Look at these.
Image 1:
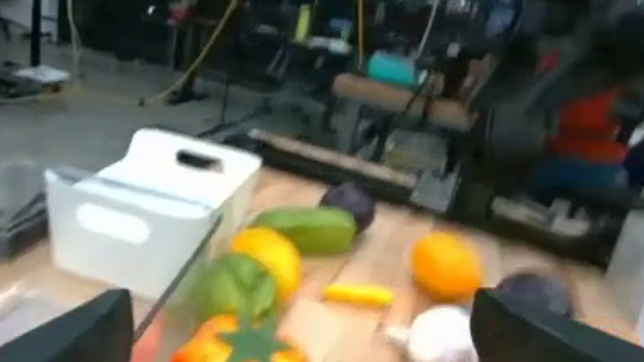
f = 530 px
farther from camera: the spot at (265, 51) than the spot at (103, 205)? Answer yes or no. Yes.
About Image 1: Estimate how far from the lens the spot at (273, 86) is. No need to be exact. 4.3 meters from the camera.
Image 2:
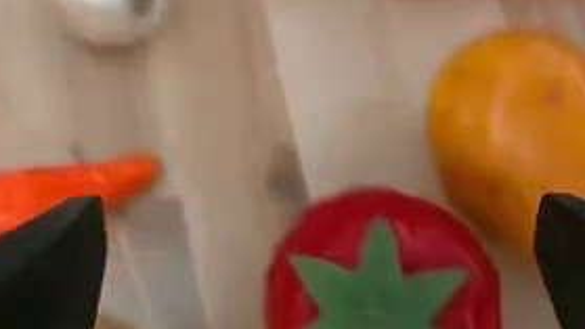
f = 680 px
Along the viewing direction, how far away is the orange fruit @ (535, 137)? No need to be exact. 0.2 meters or so.
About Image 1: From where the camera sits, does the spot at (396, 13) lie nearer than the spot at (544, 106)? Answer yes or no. No.
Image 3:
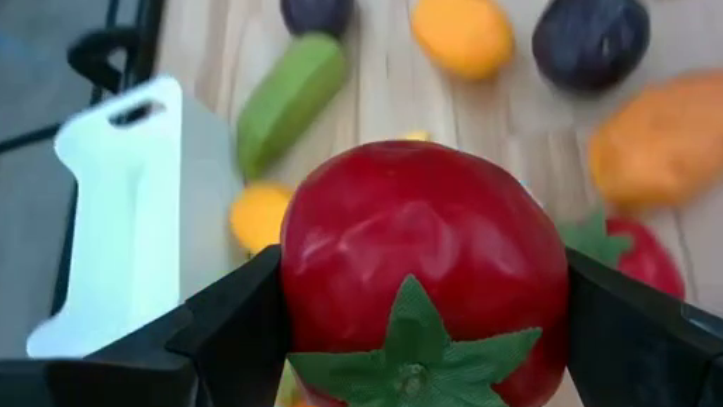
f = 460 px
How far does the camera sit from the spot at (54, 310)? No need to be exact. It's 1.8 meters away.
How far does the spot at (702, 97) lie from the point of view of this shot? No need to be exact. Roughly 0.2 meters from the viewpoint.
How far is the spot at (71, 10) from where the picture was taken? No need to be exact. Around 2.4 meters.
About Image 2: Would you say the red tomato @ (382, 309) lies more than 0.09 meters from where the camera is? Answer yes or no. Yes.
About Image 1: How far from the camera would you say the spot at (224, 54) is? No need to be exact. Estimated at 4.3 meters.
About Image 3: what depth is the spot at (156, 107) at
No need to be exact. Roughly 0.4 meters.
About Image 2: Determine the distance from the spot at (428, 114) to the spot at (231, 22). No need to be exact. It's about 0.1 meters.
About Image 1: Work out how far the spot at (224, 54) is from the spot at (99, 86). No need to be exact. The distance is about 1.4 meters.
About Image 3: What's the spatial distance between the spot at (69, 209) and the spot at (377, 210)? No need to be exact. Somewhere around 2.2 meters.
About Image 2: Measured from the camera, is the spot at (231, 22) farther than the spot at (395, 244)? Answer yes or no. Yes.
